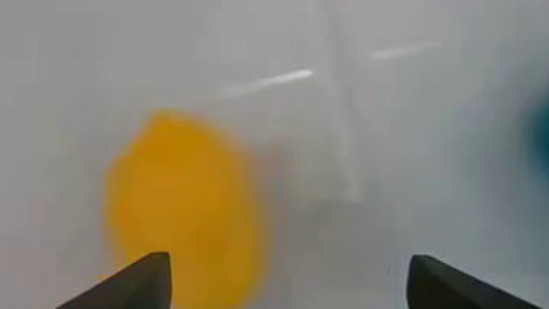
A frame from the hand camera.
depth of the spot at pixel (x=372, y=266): 180 mm
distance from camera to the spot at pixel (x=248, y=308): 177 mm
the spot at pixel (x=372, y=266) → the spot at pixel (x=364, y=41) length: 83 mm
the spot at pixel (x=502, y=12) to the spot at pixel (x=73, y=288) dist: 189 mm
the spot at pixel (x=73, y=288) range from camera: 174 mm
